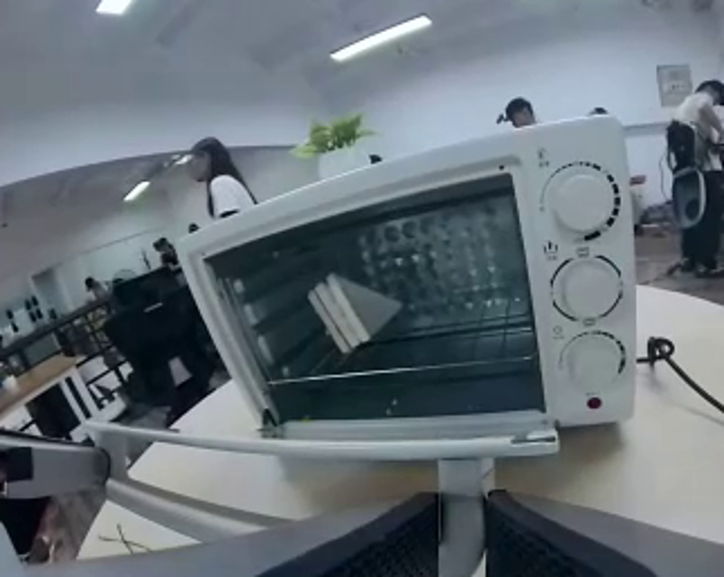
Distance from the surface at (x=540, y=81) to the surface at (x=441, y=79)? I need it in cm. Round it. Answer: Roughly 127cm.
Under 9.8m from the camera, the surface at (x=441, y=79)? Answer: Yes.
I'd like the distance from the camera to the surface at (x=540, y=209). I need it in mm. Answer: Roughly 207mm.
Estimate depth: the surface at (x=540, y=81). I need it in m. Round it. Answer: Roughly 3.53m.
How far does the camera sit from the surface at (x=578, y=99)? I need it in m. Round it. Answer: Roughly 3.36m.
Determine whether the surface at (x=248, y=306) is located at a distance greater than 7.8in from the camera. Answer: Yes.
